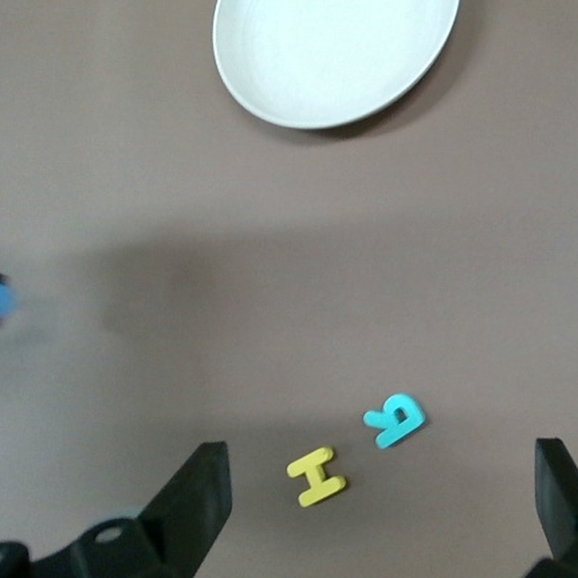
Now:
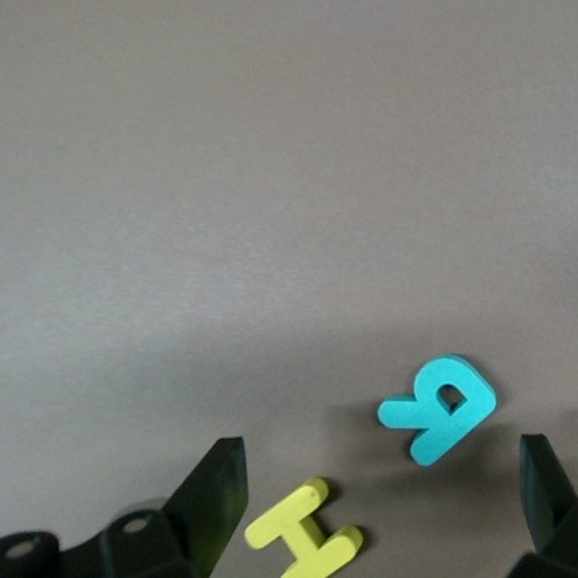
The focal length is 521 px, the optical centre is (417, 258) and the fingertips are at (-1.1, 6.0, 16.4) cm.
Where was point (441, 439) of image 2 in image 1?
[392, 435]
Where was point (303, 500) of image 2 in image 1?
[319, 455]
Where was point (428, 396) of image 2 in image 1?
[389, 412]
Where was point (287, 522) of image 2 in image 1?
[309, 466]
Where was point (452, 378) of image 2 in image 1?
[403, 405]
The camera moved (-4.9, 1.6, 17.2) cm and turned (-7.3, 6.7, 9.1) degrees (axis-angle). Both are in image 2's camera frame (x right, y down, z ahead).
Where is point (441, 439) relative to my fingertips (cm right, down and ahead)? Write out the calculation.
Same point in image 1: (392, 435)
Lens distortion: small
With the camera's turn undone = (392, 435) rotated by (7.3, -6.7, -9.1) degrees = (355, 372)
Disparity in x = 355 − 441 = -86 px
Pixels from centre = 355 − 417 = -62 px
Depth = (focal length × move right − pixels from centre × move ahead) ÷ disparity = (521 × (-4.9) − (-62) × 17.2) ÷ (-86) = (-2552.9 − (-1066.4)) ÷ (-86) = -1486.5 ÷ (-86) = 17.3 cm
Right of the camera = (x − centre x) × depth ÷ focal length = (441 − 417) × 17.3 ÷ 521 = 0.8 cm
Down from the camera = (y − centre y) × depth ÷ focal length = (439 − 258) × 17.3 ÷ 521 = 6.0 cm
From the fingertips = (right, down, depth) − fingertips = (0.8, 6.0, 17.3) − (-1.1, 6.0, 16.4) = (1.9, 0.0, 0.9) cm
Between the fingers? maybe
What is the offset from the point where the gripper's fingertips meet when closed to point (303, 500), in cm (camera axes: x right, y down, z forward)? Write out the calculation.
Same point in image 1: (319, 455)
Lens distortion: small
With the camera's turn undone = (319, 455) rotated by (7.3, -6.7, -9.1) degrees = (287, 404)
Disparity in y = 404 − 500 = -96 px
Pixels from centre = 404 − 258 = 146 px
Depth = (focal length × move down − pixels from centre × move ahead) ÷ disparity = (521 × 1.6 − 146 × 17.2) ÷ (-96) = (833.6 − 2511.2) ÷ (-96) = -1677.6 ÷ (-96) = 17.5 cm
Right of the camera = (x − centre x) × depth ÷ focal length = (303 − 417) × 17.5 ÷ 521 = -3.8 cm
Down from the camera = (y − centre y) × depth ÷ focal length = (500 − 258) × 17.5 ÷ 521 = 8.1 cm
From the fingertips = (right, down, depth) − fingertips = (-3.8, 8.1, 17.5) − (-1.1, 6.0, 16.4) = (-2.7, 2.1, 1.1) cm
Between the fingers? no
